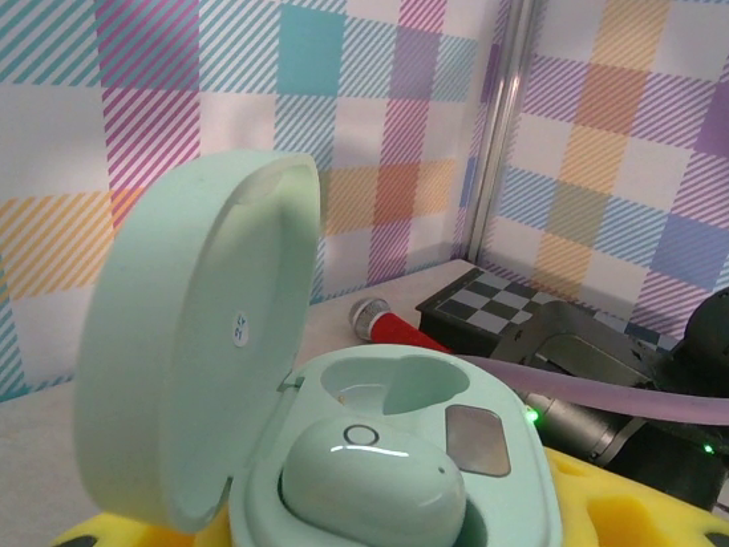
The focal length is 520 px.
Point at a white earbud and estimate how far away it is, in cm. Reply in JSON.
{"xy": [361, 479], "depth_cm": 5.6}
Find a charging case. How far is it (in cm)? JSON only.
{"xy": [166, 410], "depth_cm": 4.9}
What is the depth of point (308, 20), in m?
0.55
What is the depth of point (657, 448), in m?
0.25
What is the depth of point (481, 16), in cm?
75.6
